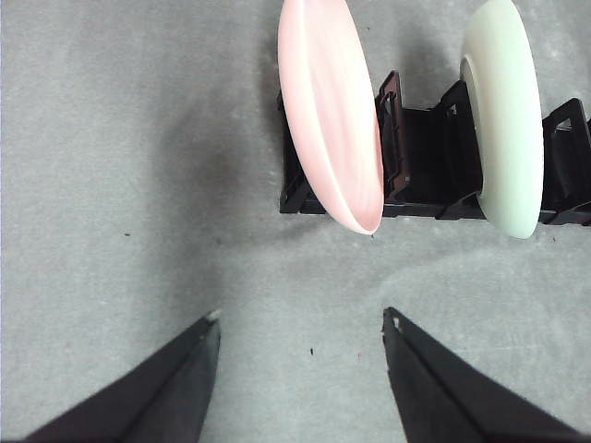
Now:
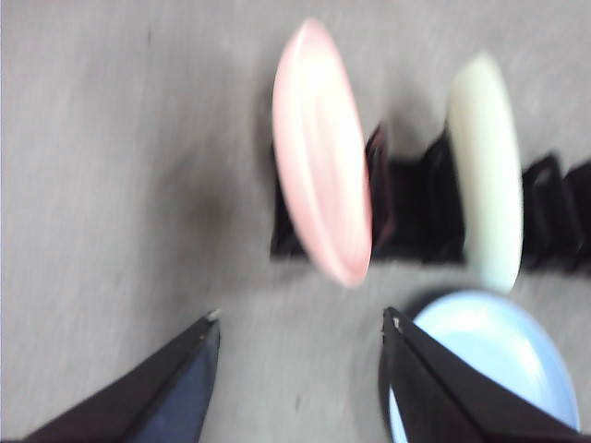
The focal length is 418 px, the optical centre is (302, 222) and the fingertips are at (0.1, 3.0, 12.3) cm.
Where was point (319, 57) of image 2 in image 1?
[324, 6]
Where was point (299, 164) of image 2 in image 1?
[309, 120]
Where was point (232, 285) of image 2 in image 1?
[242, 238]
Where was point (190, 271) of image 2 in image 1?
[199, 227]
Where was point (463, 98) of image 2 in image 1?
[481, 40]
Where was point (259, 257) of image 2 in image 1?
[268, 210]
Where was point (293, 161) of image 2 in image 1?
[302, 118]
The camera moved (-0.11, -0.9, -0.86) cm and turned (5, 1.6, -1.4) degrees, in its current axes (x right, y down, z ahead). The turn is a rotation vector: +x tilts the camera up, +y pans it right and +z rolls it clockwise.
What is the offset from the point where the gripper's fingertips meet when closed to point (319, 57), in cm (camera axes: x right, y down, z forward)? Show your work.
Match in image 1: (324, 6)
Lens distortion: small
Without the rotation = (324, 6) rotated by (-5, -1.6, 1.4) degrees = (316, 51)
Shift in y = 51 - 57 = -6 px, too small to triangulate
Depth by eye ≈ 32.8 cm
Right of the camera ≈ 1.3 cm
Down from the camera ≈ -12.8 cm
Offset = (right, down, depth) - fingertips = (1.3, -12.8, 32.8) - (0.1, 3.0, 12.3) = (1.2, -15.8, 20.5) cm
Between the fingers? no
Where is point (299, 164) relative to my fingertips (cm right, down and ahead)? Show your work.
Match in image 1: (309, 120)
Lens distortion: small
Without the rotation = (309, 120) rotated by (-5, -1.6, 1.4) degrees = (299, 158)
Shift in y = 158 - 164 = -6 px, too small to triangulate
Depth by eye ≈ 25.1 cm
Right of the camera = (x - centre x) · depth / focal length = (299 - 302) · 25.1 / 418 = -0.2 cm
Down from the camera = (y - centre y) · depth / focal length = (164 - 222) · 25.1 / 418 = -3.5 cm
Offset = (right, down, depth) - fingertips = (-0.2, -3.5, 25.1) - (0.1, 3.0, 12.3) = (-0.3, -6.5, 12.8) cm
Between the fingers? no
